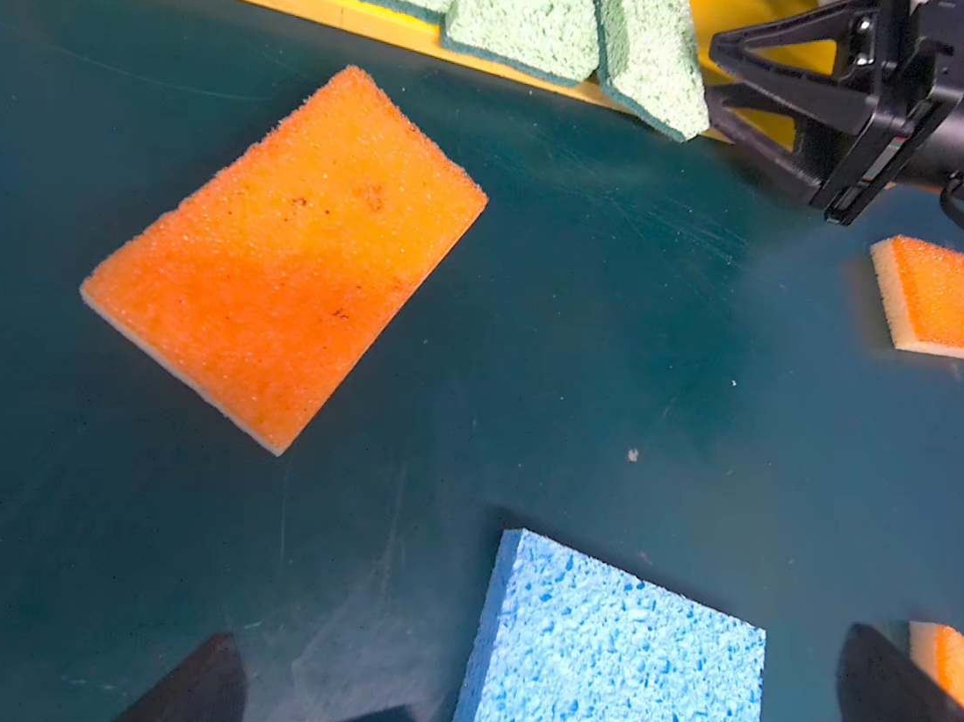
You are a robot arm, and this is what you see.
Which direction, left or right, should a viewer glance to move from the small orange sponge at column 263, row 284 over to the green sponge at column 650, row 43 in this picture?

right

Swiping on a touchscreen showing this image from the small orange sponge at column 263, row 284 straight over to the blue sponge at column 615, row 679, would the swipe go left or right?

right

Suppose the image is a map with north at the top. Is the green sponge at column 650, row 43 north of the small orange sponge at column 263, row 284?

yes

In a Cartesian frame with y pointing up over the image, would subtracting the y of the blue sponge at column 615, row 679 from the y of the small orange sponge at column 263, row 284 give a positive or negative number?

positive

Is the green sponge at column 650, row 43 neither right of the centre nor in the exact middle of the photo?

no

